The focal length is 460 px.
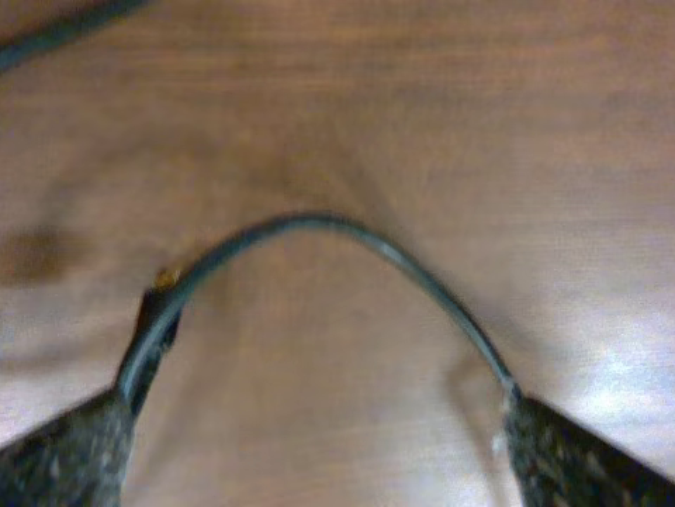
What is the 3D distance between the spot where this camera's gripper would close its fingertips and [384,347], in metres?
0.089

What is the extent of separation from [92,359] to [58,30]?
4.41 inches

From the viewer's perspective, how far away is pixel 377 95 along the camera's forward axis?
156mm

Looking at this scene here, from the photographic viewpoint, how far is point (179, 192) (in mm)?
156

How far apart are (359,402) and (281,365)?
0.036m

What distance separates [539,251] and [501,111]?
5.6 centimetres

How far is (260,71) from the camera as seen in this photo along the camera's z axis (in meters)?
0.150

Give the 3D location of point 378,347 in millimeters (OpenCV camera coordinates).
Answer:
(16, 37, 181)

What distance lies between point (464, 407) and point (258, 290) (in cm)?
10.1

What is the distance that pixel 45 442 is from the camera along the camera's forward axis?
66mm

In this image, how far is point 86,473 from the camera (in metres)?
0.077

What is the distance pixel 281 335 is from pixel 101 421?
0.315 feet

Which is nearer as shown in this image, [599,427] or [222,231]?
[222,231]

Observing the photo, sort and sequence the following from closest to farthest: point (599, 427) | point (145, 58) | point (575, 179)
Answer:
1. point (145, 58)
2. point (575, 179)
3. point (599, 427)

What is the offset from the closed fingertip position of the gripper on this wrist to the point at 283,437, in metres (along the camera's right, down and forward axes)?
(-0.020, 0.041, 0.091)

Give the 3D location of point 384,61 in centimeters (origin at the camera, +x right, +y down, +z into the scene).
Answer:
(1.6, -6.5, 15.4)

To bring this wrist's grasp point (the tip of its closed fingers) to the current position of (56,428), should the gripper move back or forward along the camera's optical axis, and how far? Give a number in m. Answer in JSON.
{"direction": "back", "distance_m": 0.024}

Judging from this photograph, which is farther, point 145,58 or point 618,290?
point 618,290

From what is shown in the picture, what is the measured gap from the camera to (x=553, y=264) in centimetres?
18.1

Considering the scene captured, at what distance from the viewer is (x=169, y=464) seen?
182 mm

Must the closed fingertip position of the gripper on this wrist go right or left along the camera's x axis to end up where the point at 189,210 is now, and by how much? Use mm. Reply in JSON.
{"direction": "left", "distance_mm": 49}

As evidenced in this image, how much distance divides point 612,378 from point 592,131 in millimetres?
107

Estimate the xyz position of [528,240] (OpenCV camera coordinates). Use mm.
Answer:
(73, -5, 177)

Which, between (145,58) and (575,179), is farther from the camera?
(575,179)

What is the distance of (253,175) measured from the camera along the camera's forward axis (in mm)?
158

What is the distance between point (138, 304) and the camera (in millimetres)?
164

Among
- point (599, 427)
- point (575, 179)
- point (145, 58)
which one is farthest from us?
point (599, 427)
